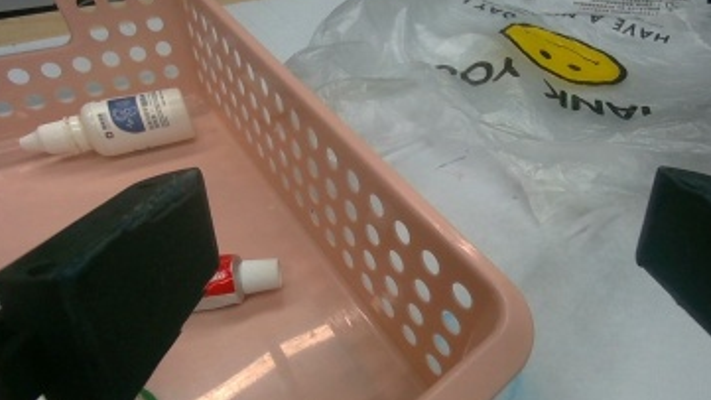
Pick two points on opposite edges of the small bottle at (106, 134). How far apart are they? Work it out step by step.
Real size ≈ 3.0 cm
Edge pixels: (100, 100), (110, 154)
Size in the image = sqrt((110 - 100)^2 + (154 - 100)^2) = 55 px
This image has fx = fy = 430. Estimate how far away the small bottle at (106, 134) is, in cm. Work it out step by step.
Depth = focal length * real size / size in the image = 430 * 3.0 / 55 = 23.5 cm
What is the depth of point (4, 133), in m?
0.25
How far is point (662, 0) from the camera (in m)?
0.48
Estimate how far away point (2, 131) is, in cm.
24.4
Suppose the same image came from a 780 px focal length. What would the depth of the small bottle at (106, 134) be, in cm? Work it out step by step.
Depth = focal length * real size / size in the image = 780 * 3.0 / 55 = 42.5 cm
